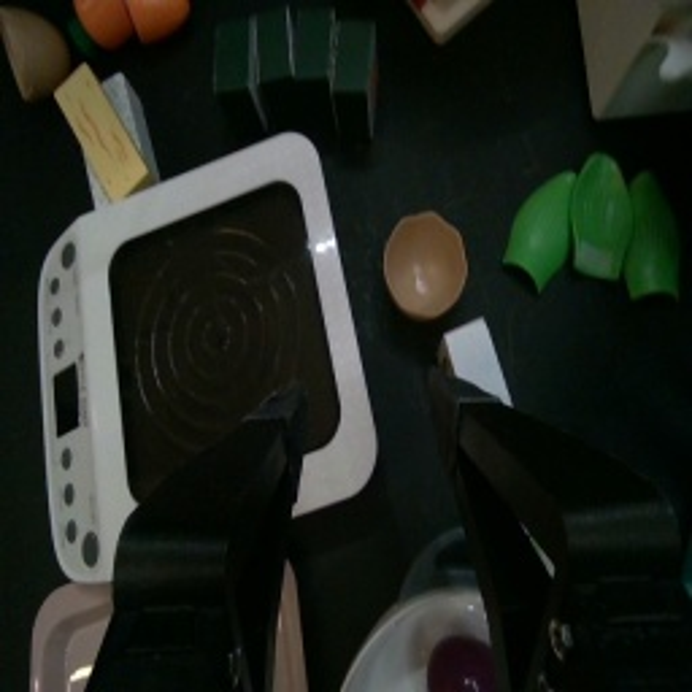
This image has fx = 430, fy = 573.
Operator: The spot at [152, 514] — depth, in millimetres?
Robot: Its depth is about 75 mm.
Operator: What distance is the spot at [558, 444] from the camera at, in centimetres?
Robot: Depth: 9 cm.
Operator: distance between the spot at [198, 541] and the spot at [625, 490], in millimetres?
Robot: 75 mm or so.
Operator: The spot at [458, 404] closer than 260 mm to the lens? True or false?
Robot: true
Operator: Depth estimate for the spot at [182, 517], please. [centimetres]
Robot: It's about 7 cm away.
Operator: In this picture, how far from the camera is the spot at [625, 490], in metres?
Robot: It's 0.07 m away.
